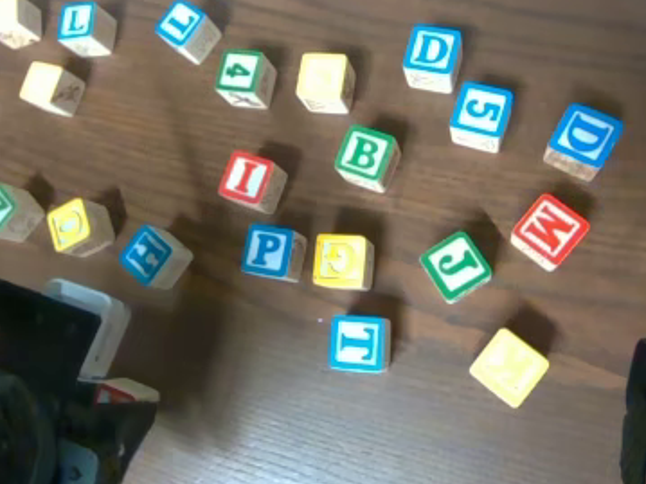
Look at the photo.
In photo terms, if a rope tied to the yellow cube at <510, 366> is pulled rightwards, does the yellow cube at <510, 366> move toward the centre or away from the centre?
away from the centre
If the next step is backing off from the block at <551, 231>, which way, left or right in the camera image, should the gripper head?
left
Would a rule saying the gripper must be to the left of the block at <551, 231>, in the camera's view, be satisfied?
yes
